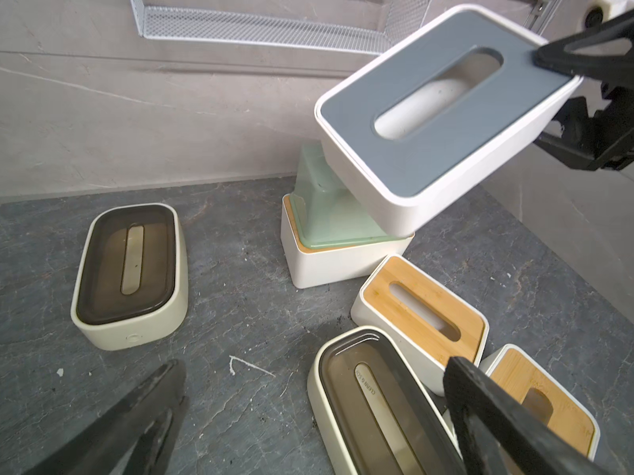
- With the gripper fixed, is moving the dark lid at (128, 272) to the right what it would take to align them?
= yes
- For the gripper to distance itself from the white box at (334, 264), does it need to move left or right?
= left
